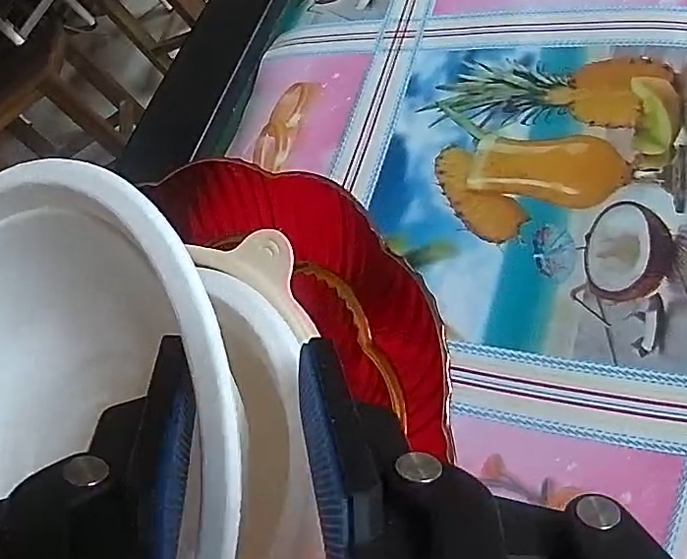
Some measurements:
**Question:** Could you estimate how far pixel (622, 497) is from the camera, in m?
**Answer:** 0.14

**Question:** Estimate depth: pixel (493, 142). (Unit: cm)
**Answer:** 21

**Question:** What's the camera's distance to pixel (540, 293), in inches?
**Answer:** 7

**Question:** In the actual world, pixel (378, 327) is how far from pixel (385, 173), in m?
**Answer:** 0.08

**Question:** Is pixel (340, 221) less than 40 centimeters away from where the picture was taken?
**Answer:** yes

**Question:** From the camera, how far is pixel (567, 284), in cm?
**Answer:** 18

